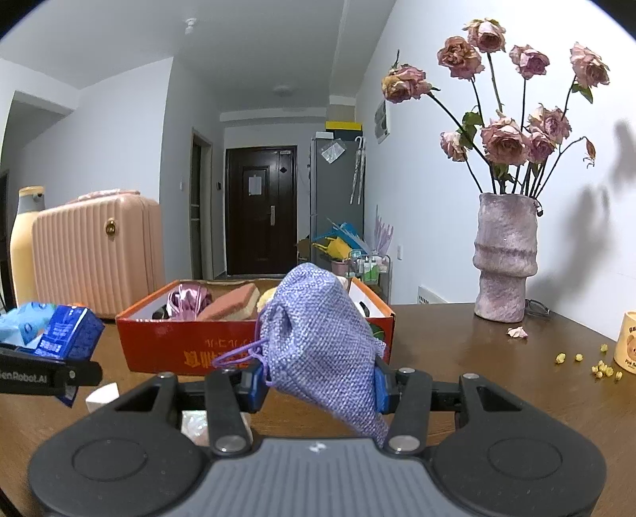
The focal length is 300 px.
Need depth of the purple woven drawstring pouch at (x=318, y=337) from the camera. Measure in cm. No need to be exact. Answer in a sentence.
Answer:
The depth of the purple woven drawstring pouch at (x=318, y=337) is 11 centimetres.
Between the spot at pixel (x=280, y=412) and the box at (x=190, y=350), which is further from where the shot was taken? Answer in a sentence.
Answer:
From the camera's viewpoint, the farther of the box at (x=190, y=350) and the spot at pixel (x=280, y=412) is the box at (x=190, y=350).
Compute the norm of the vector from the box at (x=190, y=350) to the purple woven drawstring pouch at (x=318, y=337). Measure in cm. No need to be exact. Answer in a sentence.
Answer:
distance from the box at (x=190, y=350) to the purple woven drawstring pouch at (x=318, y=337) is roughly 25 centimetres
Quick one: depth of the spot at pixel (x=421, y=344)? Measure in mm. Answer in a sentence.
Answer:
The spot at pixel (x=421, y=344) is at a depth of 411 millimetres.
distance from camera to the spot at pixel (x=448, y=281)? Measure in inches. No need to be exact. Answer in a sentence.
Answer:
The spot at pixel (x=448, y=281) sits 48 inches from the camera.
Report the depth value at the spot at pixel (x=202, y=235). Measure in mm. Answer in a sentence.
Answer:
Measured from the camera, the spot at pixel (x=202, y=235) is 3871 millimetres away.
